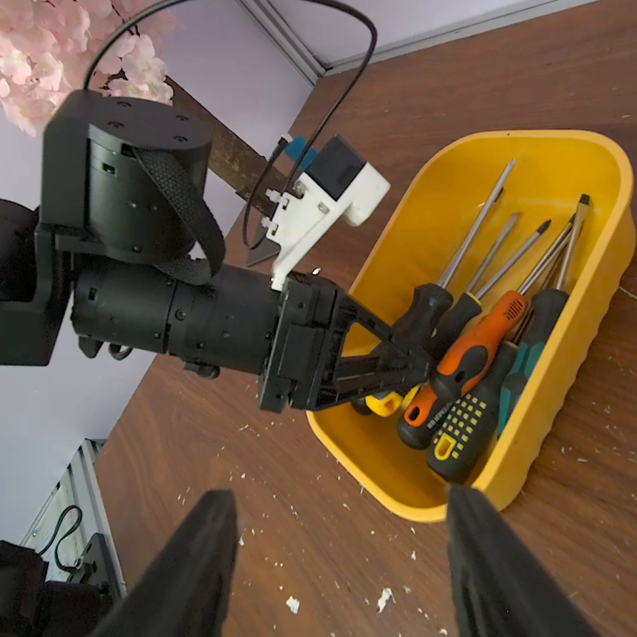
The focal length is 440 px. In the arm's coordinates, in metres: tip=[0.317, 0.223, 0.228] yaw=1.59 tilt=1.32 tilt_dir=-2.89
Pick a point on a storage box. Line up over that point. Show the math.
Storage box: at (570, 165)
Going straight down, the gripper lands at: (617, 631)
Error right in the image ~ 0.080 m (measured in the arm's xy plane; from this camera angle, the point appears left of the landing spot)
Error up in the image ~ 0.232 m
Image right, in the arm's axes = (cos(yaw), sin(yaw)) = (cos(1.59), sin(1.59)) = (-0.019, 1.000)
Image up, in the arm's axes = (-sin(yaw), cos(yaw)) = (-1.000, -0.019)
Move = error right * image right + error up * image up = 0.080 * (-0.019, 1.000) + 0.232 * (-1.000, -0.019) = (-0.234, 0.076) m
New position = tip + move = (0.317, 0.223) + (-0.234, 0.076) = (0.083, 0.299) m
Length of the move = sqrt((-0.234)**2 + 0.076**2) = 0.246 m
Lined up before moving (within 0.02 m)? 0.246 >= 0.02, so no
